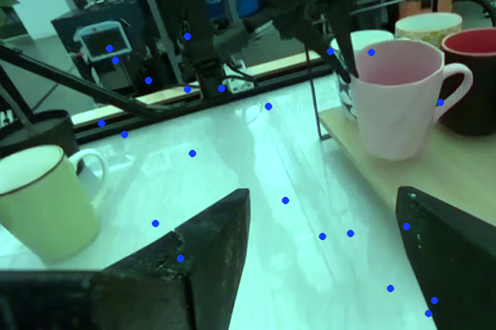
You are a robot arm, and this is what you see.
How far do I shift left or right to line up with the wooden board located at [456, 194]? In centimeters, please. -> That's 15.3 cm to the right.
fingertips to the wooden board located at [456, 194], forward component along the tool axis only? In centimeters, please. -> Approx. 19.9 cm.
